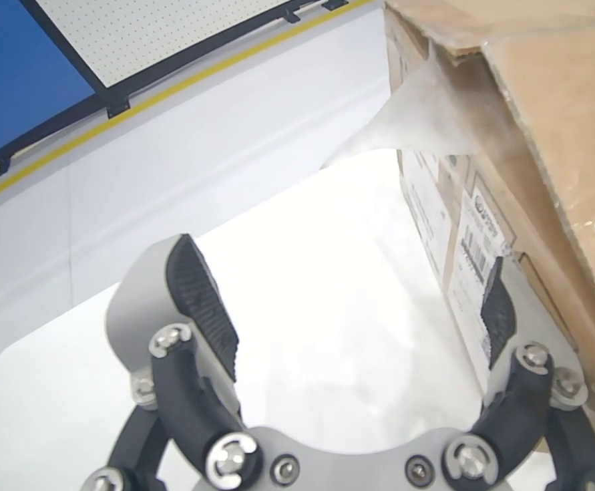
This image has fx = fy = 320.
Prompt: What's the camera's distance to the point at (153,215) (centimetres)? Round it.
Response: The camera is 146 cm from the point at (153,215).

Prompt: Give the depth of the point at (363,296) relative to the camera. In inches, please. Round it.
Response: The depth is 10 in.

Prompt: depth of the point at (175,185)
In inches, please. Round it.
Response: Somewhere near 60 in.

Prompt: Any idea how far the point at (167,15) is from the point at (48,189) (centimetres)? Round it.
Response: Just about 113 cm.

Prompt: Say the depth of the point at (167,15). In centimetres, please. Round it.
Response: 184 cm from the camera.

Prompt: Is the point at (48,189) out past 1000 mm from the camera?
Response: Yes.

